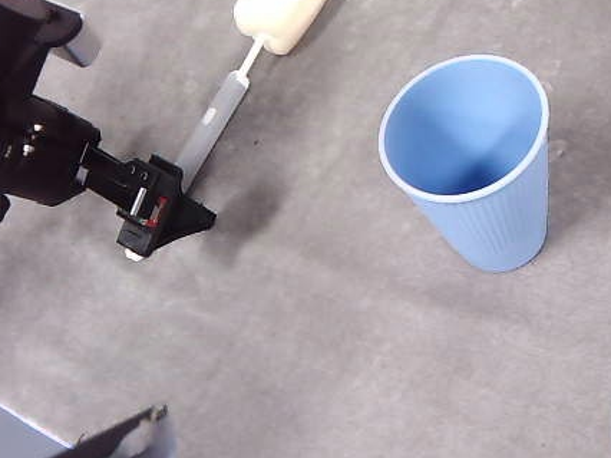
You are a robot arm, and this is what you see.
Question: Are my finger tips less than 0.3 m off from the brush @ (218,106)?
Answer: no

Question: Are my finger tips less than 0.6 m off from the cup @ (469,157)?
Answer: yes

